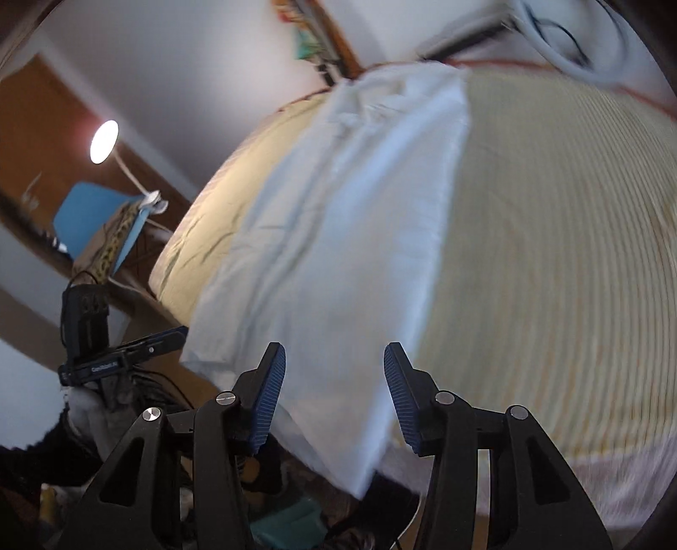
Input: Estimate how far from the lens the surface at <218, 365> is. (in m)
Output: Around 0.213m.
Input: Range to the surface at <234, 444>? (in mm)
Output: Around 61mm.
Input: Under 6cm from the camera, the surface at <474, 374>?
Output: No.
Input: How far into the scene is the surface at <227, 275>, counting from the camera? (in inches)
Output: Around 10.7in.
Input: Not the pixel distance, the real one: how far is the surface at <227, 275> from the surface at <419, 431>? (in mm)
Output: Around 257mm.
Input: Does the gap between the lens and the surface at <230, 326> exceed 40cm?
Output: No.
